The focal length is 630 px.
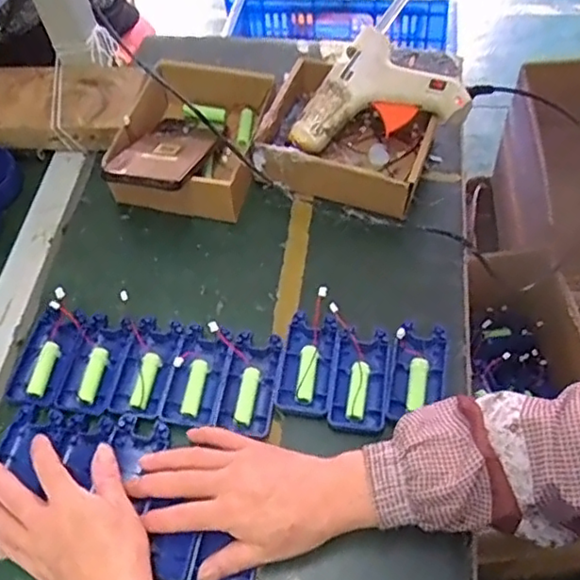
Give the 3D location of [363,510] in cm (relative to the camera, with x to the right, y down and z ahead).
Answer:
(5.0, 15.0, 42.6)

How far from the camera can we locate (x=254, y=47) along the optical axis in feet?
2.577

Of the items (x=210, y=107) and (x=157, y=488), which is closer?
(x=157, y=488)

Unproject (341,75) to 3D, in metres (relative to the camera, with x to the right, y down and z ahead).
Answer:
(0.052, -0.217, 0.655)

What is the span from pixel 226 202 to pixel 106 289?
0.142m

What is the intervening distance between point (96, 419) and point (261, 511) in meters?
0.169

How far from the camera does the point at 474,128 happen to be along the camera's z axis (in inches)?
64.71

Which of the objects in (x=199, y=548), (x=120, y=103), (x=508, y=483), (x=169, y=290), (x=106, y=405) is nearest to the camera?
(x=508, y=483)

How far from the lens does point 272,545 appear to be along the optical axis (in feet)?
1.404

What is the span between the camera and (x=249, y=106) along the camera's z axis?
2.303 ft

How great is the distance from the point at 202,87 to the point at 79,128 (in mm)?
141

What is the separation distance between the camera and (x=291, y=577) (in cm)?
45.3

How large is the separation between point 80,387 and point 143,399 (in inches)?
2.20

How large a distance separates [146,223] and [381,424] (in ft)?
1.024

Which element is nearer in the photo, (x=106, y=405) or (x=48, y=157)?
(x=106, y=405)

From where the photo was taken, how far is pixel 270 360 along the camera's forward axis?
542 mm

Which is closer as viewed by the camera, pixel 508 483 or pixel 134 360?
pixel 508 483

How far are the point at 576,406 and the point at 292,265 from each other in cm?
28.6

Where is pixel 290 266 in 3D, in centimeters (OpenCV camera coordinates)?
(0.0, -2.2, 60.9)

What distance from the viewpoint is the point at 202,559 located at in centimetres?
44.4

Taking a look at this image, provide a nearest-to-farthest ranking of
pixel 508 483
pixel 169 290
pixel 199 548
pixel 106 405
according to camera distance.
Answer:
pixel 508 483 → pixel 199 548 → pixel 106 405 → pixel 169 290

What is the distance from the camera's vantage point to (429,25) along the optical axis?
136.6 centimetres

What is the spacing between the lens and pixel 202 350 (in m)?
0.550
